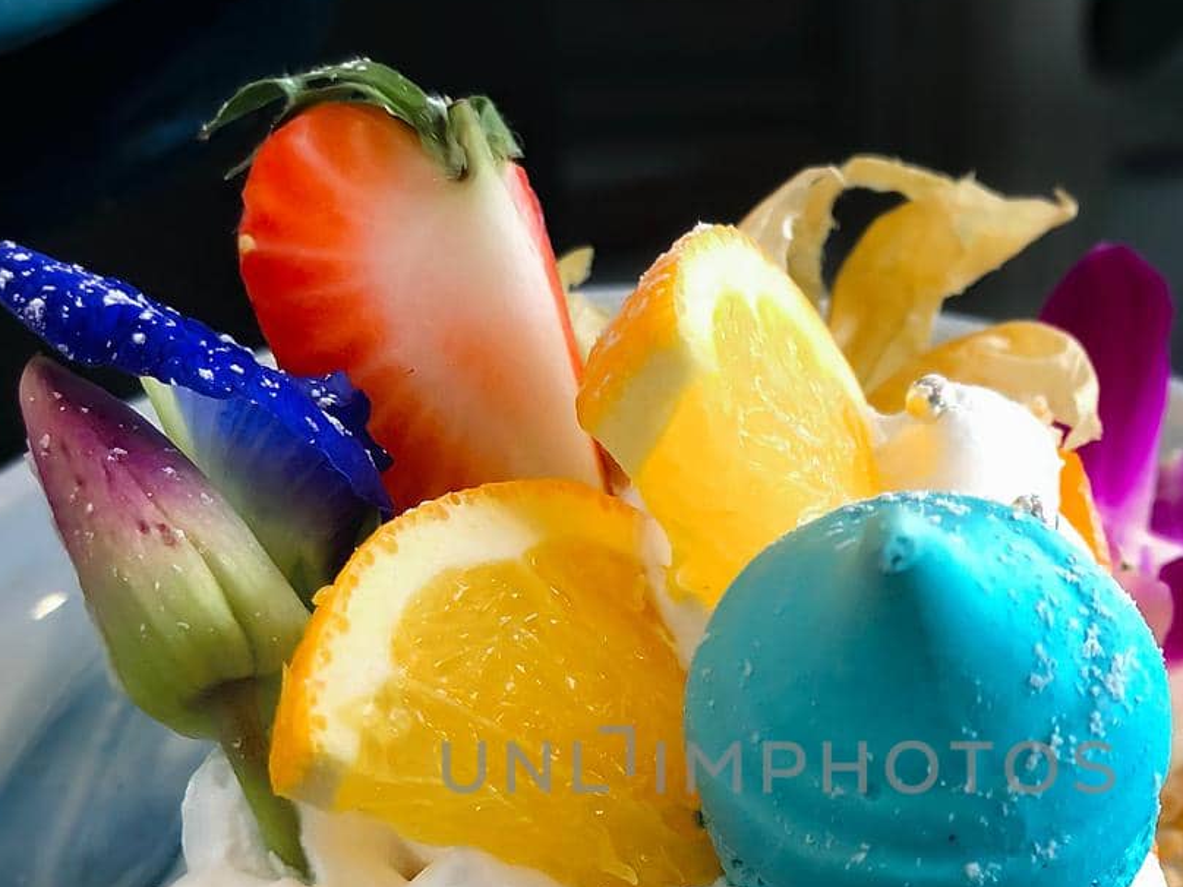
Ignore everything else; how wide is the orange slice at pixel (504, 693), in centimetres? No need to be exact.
I'd estimate 4cm.
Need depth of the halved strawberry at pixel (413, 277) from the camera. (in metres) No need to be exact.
The camera is 0.19m from the halved strawberry at pixel (413, 277).
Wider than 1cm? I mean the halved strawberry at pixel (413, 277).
Yes.
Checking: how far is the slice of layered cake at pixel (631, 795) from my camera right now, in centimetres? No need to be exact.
Roughly 18cm.
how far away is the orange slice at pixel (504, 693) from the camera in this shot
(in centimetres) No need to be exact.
Approximately 18cm.
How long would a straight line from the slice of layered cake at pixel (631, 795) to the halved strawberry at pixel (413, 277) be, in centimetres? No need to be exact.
5cm or so.
